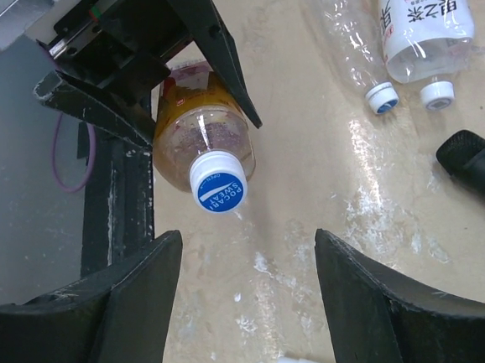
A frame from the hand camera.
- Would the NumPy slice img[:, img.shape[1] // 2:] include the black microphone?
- Yes.
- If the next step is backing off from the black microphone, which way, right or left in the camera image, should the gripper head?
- Left.
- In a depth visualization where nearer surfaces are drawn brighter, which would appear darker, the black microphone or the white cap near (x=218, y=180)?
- The black microphone.
